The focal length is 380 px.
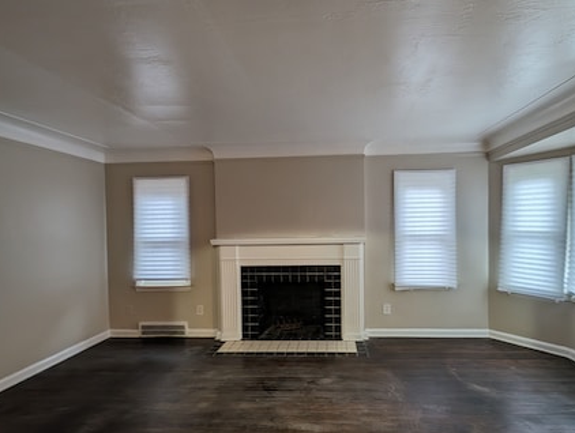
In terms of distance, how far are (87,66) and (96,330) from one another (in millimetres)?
3385

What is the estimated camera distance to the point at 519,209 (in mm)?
3844

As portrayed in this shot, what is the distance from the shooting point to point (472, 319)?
420cm

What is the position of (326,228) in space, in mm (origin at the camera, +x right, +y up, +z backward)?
(482, -146, -4421)

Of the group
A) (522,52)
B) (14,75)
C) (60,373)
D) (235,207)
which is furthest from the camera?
(235,207)

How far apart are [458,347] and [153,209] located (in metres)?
3.91

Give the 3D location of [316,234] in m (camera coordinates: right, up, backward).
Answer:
(0.37, -0.23, -4.44)

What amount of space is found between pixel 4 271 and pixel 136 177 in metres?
1.76

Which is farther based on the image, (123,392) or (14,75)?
(123,392)

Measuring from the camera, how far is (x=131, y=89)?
268cm

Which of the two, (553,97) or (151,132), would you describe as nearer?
(553,97)

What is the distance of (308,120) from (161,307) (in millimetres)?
2962

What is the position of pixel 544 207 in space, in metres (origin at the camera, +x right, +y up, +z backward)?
(2.65, 0.09, -3.62)

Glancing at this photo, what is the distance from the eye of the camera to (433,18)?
1.73 metres

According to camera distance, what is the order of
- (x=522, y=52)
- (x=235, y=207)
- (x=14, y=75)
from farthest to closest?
(x=235, y=207) > (x=14, y=75) > (x=522, y=52)

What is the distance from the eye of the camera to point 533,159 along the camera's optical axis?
3764mm

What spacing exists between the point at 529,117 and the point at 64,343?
16.8ft

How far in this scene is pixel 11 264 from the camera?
356cm

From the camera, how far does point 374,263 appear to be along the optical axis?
439 centimetres

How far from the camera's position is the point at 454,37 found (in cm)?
189

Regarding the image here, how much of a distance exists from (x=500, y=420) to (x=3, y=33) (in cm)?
372

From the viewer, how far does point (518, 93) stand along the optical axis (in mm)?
2699

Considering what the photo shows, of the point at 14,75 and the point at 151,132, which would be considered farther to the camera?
the point at 151,132
